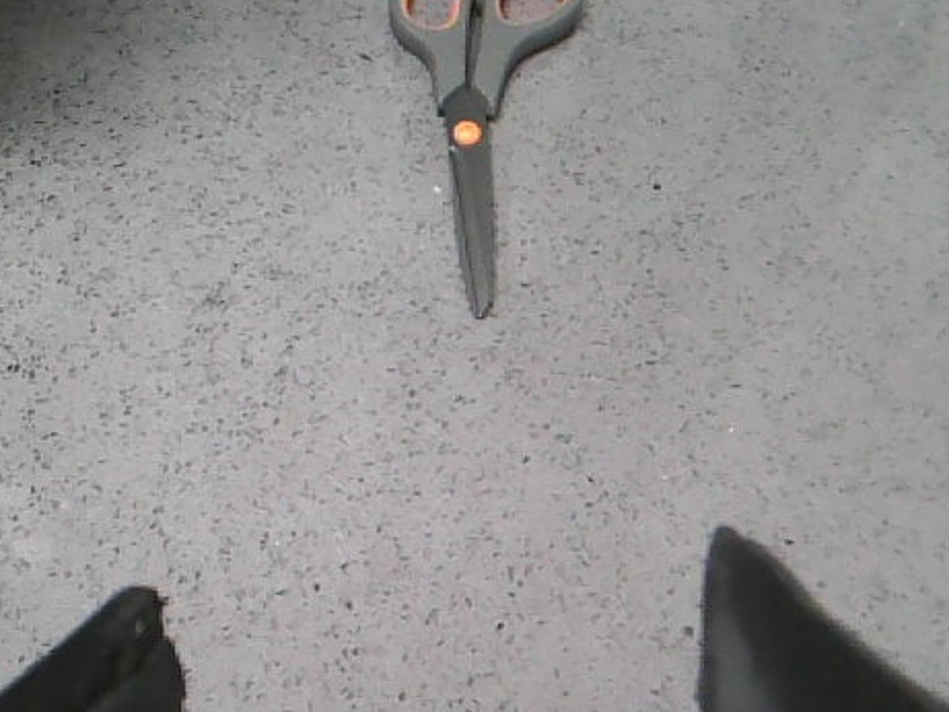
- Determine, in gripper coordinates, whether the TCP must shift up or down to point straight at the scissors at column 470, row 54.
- Up
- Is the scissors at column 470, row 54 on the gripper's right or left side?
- Right
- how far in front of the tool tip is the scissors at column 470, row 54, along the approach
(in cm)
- About 32.5 cm
